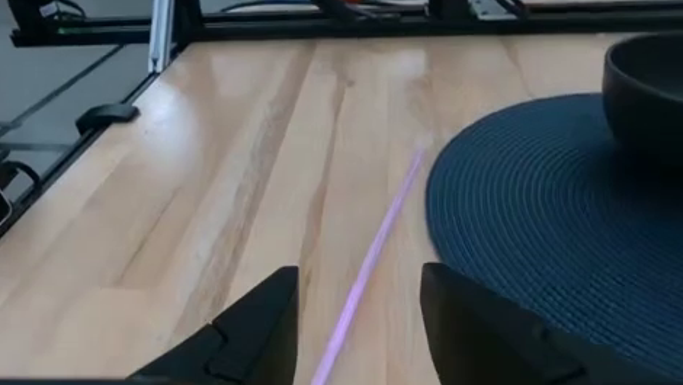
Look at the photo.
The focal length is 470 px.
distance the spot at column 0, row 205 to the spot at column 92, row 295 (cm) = 12.0
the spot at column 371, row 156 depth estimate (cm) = 39.8
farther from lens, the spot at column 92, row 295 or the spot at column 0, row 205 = spot at column 0, row 205
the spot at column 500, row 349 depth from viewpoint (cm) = 7.0
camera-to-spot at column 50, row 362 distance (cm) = 24.1
